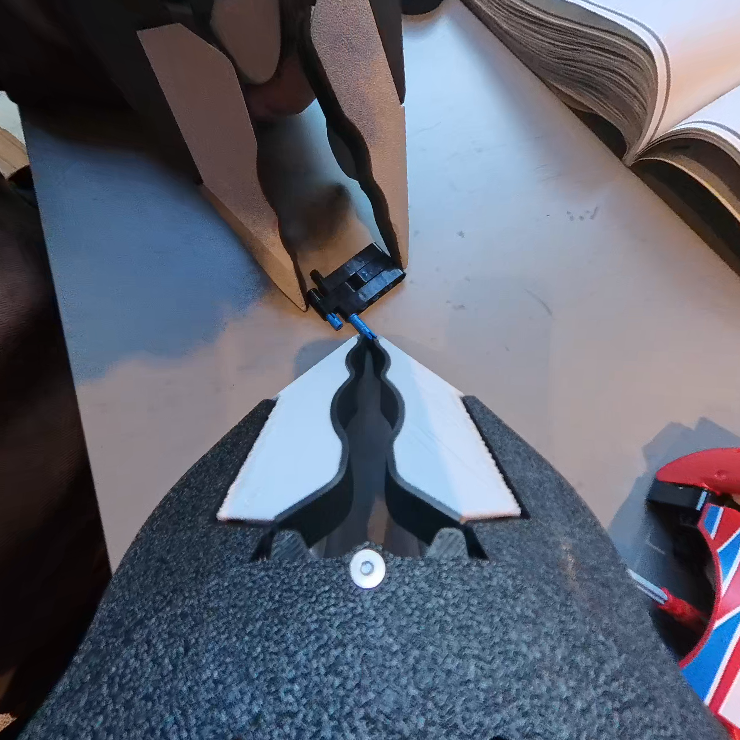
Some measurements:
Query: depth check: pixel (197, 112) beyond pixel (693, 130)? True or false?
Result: false
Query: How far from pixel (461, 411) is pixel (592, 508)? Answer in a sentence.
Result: I get 9.5 cm.
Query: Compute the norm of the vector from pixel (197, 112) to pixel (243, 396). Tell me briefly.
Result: 11.0 cm or so.
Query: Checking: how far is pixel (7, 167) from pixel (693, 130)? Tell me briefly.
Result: Approximately 106.2 cm.
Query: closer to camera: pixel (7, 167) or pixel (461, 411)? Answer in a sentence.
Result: Pixel (461, 411) is closer to the camera.
